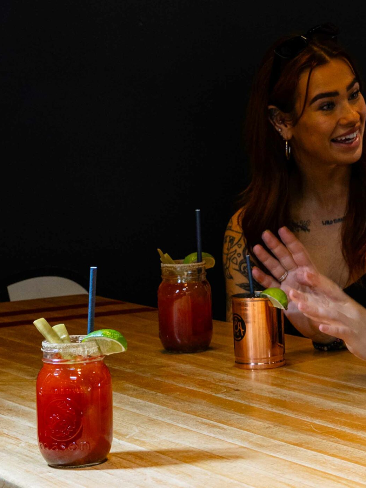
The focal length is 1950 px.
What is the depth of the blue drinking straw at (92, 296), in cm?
236.3
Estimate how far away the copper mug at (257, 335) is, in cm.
268.1
